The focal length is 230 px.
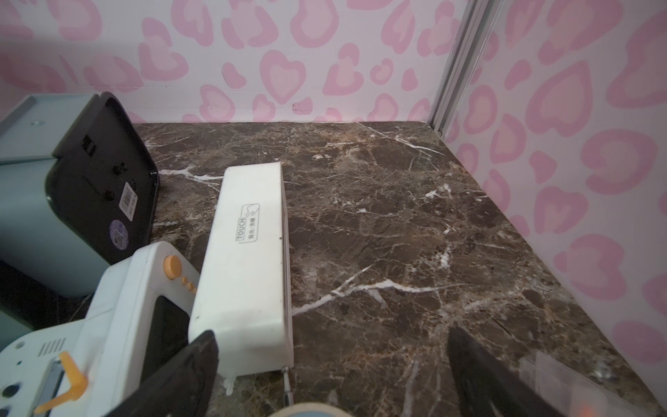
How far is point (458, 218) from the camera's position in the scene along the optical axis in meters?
0.27

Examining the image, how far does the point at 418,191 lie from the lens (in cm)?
29.8

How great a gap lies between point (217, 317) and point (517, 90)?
1.409 ft

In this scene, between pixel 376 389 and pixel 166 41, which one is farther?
pixel 166 41

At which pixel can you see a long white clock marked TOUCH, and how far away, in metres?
(249, 260), 0.135 metres

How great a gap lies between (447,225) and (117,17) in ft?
1.62

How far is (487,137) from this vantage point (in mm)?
378

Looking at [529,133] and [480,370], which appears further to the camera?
[529,133]

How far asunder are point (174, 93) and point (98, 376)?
40.1 centimetres

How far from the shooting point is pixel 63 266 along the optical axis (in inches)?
6.06

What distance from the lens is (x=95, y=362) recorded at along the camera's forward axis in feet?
0.35

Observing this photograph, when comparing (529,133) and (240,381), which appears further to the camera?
(529,133)

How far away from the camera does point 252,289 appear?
12.4 centimetres

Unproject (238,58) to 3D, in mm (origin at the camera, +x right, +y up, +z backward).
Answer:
(-143, 217, -362)

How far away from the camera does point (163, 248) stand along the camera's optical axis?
0.15 metres

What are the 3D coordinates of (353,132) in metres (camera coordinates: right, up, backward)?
(0.037, 0.118, -0.388)

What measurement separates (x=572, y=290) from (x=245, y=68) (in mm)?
522

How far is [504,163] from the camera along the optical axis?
1.150 feet
